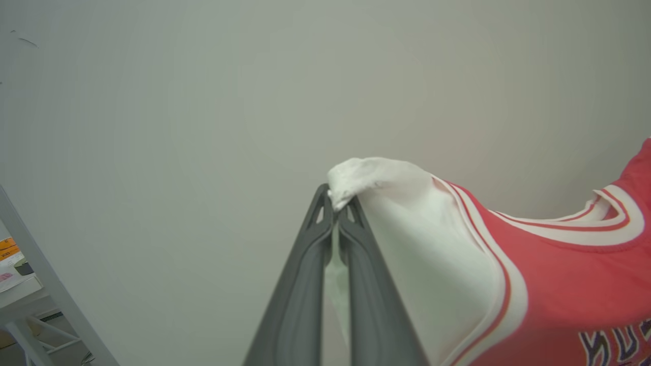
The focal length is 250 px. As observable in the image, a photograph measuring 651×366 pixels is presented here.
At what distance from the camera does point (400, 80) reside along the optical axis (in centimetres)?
36.0

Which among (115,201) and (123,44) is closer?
(123,44)

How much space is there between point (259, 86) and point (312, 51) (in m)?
0.087

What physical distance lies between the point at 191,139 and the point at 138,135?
0.227ft

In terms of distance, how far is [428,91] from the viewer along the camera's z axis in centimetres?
37.2

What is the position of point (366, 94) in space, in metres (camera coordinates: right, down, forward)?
(0.061, -0.115, 0.356)

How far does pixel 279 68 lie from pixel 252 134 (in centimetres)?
9.7

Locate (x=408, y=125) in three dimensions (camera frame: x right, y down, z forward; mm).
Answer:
(129, -76, 381)

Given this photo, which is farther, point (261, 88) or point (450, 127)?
point (450, 127)

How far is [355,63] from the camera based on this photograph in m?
0.345

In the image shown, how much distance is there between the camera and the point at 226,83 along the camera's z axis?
12.94 inches

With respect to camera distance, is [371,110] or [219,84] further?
[371,110]

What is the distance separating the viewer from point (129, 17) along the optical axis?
302 mm

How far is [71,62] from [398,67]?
1.443 feet

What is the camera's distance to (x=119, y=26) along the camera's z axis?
11.90 inches

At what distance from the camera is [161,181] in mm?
338

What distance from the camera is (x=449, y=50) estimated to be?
36.3cm
